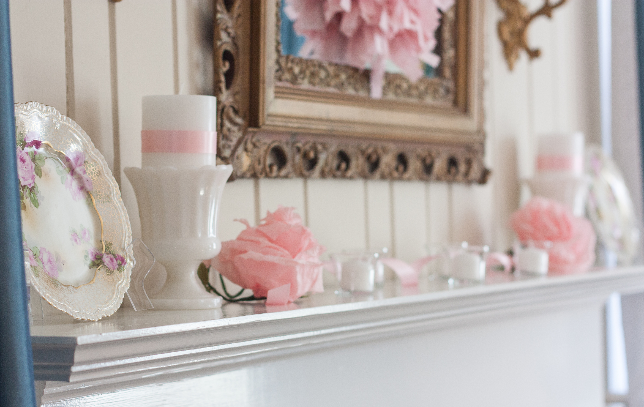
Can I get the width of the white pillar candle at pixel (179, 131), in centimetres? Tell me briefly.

7.6 cm or so.

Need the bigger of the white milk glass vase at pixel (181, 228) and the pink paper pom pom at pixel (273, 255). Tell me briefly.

Larger one: the white milk glass vase.

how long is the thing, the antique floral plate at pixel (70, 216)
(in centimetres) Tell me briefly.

21.4 cm.

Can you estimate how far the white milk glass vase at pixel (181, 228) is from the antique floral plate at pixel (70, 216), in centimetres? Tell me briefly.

roughly 11.1 cm

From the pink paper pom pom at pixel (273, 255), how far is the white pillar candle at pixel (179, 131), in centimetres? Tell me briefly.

Close to 16.4 cm.

